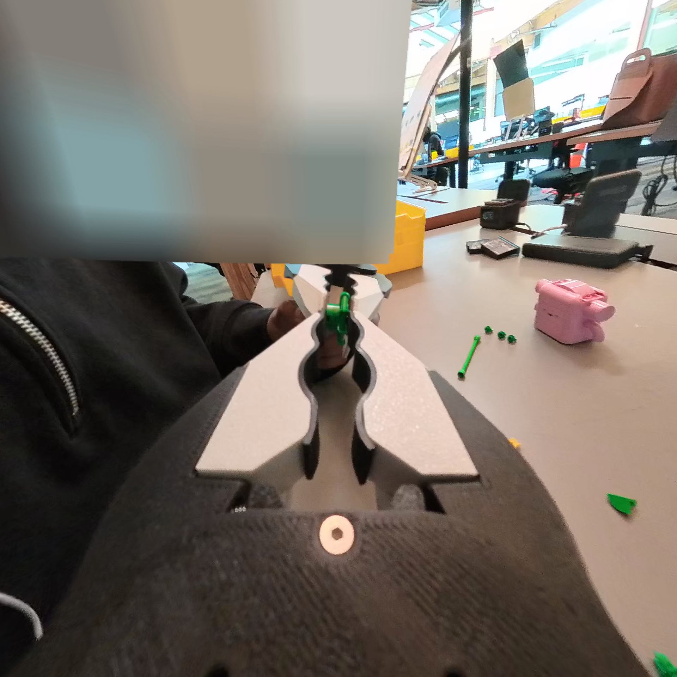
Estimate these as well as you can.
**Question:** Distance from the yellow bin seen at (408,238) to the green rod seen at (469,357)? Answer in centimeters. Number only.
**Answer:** 29.6

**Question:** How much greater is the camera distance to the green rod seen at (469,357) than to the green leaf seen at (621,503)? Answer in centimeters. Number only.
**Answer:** 13.1

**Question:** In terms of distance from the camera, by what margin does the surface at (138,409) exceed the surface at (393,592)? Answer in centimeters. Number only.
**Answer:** 16.7

